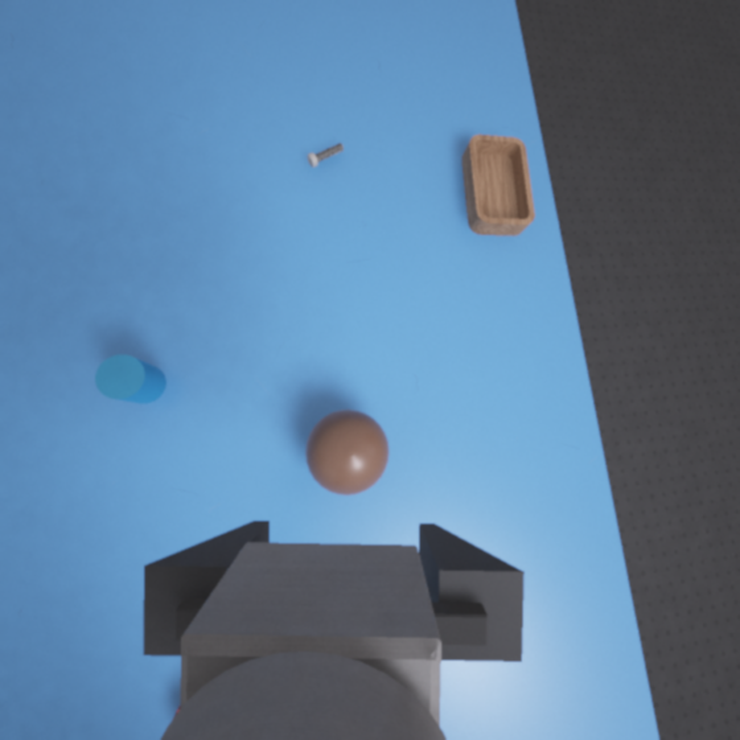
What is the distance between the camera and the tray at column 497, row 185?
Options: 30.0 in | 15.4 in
15.4 in
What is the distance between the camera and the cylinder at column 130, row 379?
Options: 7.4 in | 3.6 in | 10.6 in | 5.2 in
10.6 in
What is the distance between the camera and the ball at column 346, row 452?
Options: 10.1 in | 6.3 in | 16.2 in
10.1 in
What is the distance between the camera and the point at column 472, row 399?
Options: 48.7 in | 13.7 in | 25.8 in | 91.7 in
13.7 in
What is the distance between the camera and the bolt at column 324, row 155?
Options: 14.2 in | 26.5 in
14.2 in
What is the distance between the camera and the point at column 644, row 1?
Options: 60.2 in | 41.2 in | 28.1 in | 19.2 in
60.2 in
